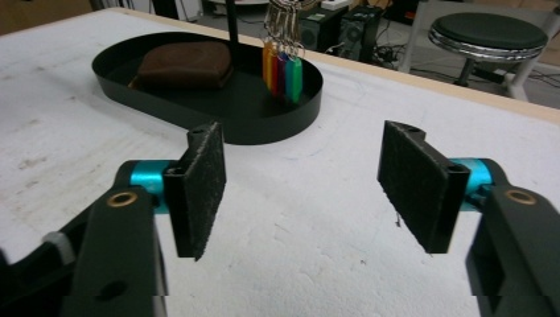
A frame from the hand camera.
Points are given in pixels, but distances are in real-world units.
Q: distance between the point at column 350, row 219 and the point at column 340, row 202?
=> I'd say 17 millimetres.
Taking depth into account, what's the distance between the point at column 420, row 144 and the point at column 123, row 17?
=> roughly 667 millimetres
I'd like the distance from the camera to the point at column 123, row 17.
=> Close to 575 millimetres.
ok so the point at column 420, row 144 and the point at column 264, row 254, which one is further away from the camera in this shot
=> That's the point at column 264, row 254.
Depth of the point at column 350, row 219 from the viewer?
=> The point at column 350, row 219 sits about 210 millimetres away.
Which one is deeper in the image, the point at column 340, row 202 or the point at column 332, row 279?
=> The point at column 340, row 202 sits farther back.
